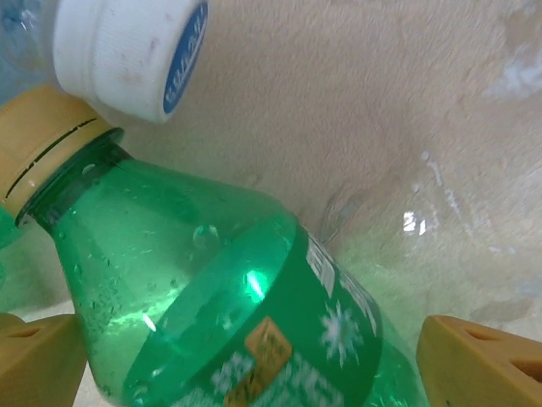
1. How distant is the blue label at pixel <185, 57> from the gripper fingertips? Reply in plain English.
My estimate: 0.065 m.
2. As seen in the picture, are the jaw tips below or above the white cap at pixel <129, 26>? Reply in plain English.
The jaw tips appear below the white cap at pixel <129, 26> in the picture.
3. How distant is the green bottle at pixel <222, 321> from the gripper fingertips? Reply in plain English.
My estimate: 0.030 m.
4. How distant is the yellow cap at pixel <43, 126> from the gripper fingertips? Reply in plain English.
My estimate: 0.066 m.
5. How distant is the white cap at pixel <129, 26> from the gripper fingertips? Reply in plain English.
My estimate: 0.072 m.
